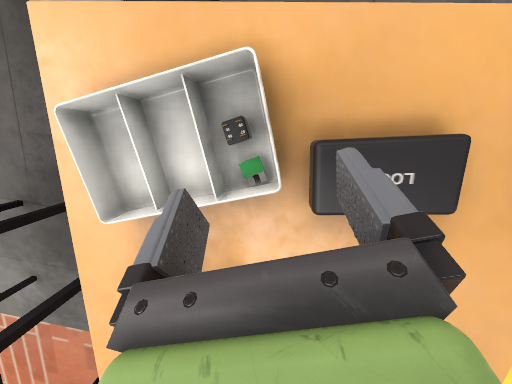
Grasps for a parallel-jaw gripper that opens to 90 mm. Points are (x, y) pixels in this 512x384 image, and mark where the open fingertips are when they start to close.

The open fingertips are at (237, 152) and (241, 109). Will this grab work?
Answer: Yes

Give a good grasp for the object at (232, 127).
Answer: [[220, 137], [258, 125]]

